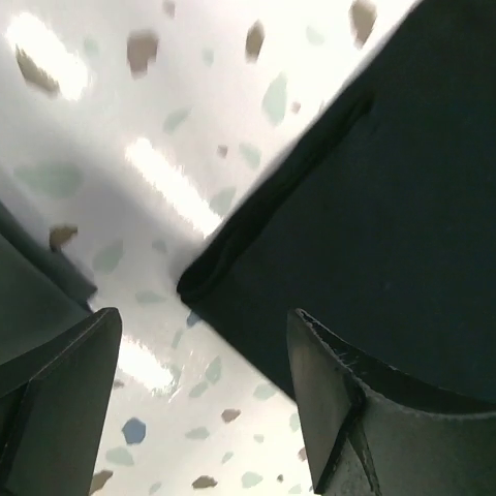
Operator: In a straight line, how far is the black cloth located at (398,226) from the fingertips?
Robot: Looks like 141 mm.
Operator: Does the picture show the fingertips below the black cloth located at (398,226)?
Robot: Yes.
